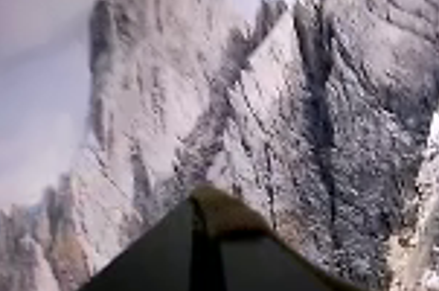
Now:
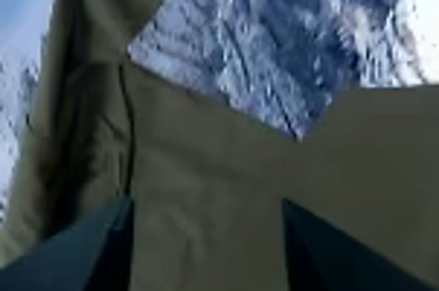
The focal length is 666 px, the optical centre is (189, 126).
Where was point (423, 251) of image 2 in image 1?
out of view
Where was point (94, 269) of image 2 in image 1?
on the gripper
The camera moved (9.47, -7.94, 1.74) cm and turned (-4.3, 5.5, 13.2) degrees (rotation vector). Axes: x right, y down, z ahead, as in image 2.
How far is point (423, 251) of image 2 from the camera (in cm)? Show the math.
In image 1: out of view, so can't triangulate
Estimated depth ≈ 35.0 cm
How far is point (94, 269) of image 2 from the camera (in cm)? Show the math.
In image 1: it moves with the camera, so can't triangulate
Estimated depth ≈ 15.1 cm
